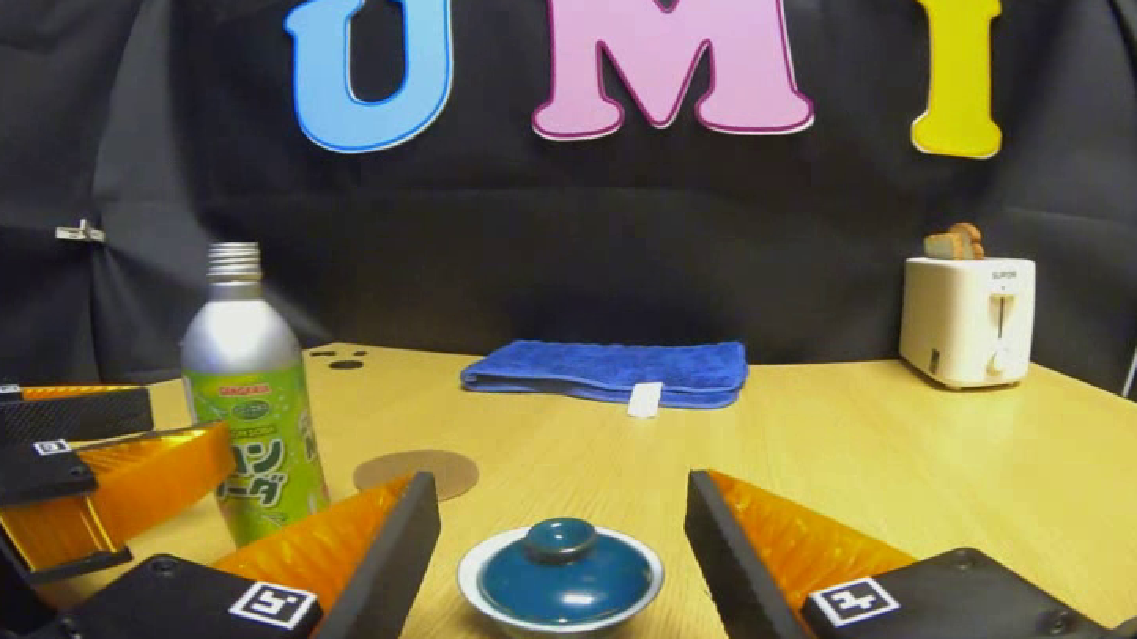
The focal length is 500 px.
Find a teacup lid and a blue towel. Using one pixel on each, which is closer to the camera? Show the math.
Teacup lid: pixel (569, 575), depth ~ 15.0 cm
Blue towel: pixel (534, 365), depth ~ 67.0 cm
Compare the depths: 15.0 < 67.0
Closer to the camera: teacup lid
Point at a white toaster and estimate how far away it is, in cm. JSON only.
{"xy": [969, 295], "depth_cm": 43.6}
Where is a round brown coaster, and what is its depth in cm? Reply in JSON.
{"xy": [451, 465], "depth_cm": 39.1}
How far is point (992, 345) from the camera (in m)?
0.414
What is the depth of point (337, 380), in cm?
67.0
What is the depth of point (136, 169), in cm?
72.2
